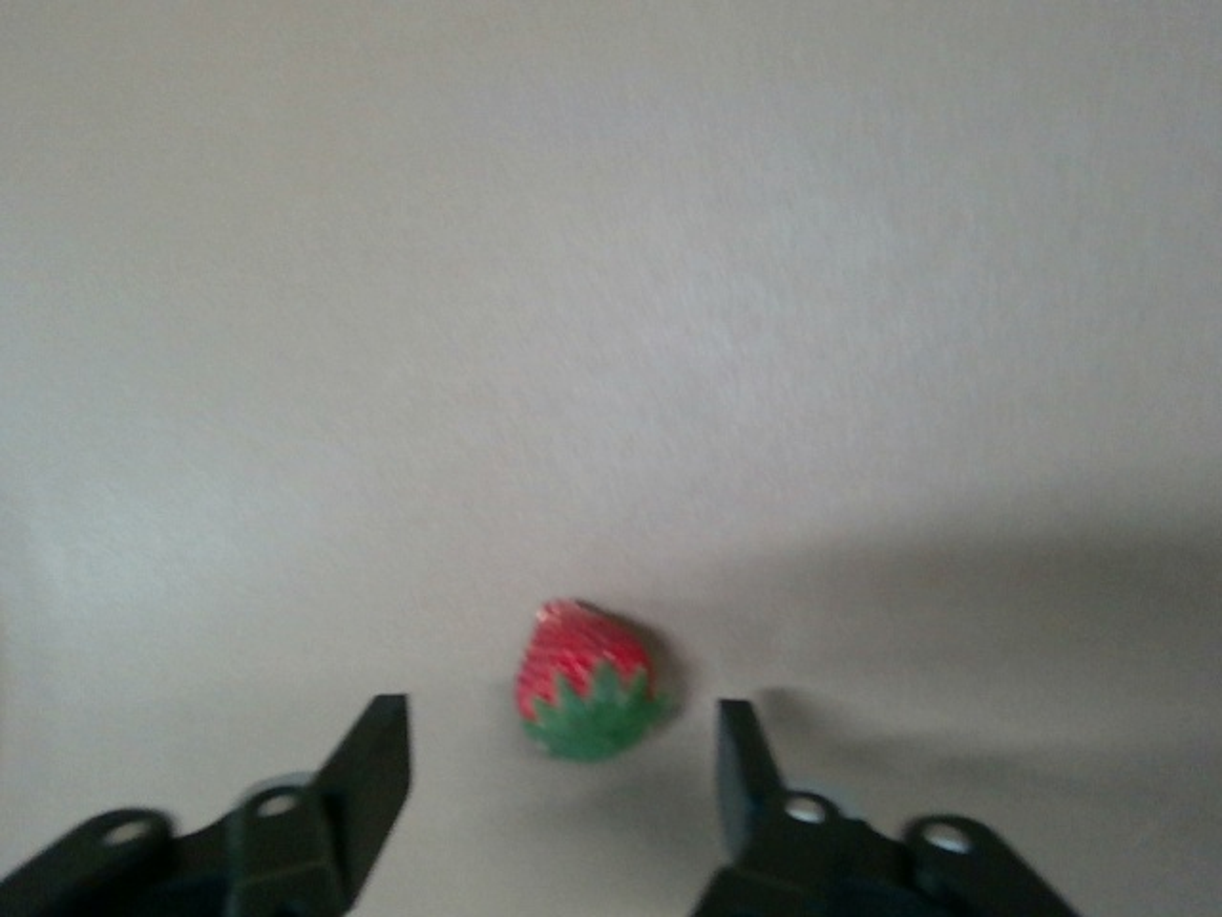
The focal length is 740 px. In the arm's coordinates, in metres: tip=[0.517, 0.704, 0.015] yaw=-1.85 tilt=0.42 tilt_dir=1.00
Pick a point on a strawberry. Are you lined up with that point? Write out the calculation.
Strawberry: at (587, 698)
Going straight down, the gripper lands at: (585, 716)
Error right in the image: about 0.001 m
Error up in the image: about 0.004 m
Image right, in the arm's axes = (cos(yaw), sin(yaw)) = (cos(-1.85), sin(-1.85)) = (-0.276, -0.961)
Image up, in the arm's axes = (-sin(yaw), cos(yaw)) = (0.961, -0.276)
Move = error right * image right + error up * image up = 0.001 * (-0.276, -0.961) + 0.004 * (0.961, -0.276) = (0.004, -0.002) m
Target = tip + move = (0.517, 0.704) + (0.004, -0.002) = (0.521, 0.702) m
Distance to move = sqrt(0.004^2 + (-0.002)^2) = 0.004 m
Lined up (within 0.02 m)? 0.004 < 0.02, so yes
